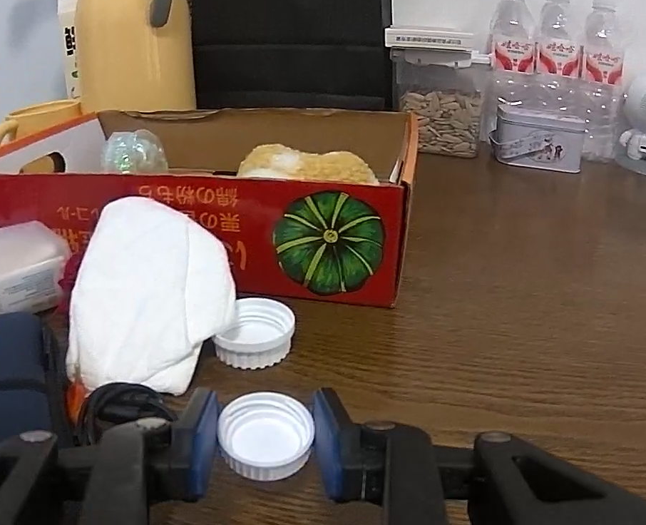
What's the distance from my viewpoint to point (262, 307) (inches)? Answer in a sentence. From the viewpoint of this photo, point (262, 307) is 10.1 in away.
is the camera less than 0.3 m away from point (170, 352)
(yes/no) yes
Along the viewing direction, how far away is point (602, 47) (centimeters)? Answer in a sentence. The camera sees point (602, 47) at a depth of 58.9 cm.
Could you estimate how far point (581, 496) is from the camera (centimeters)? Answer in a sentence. The depth of point (581, 496) is 7.3 cm.
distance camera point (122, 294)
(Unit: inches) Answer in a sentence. The depth of point (122, 294) is 9.4 in.
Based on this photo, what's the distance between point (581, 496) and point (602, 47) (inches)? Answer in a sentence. A straight line from point (581, 496) to point (602, 47) would be 27.2 in long.
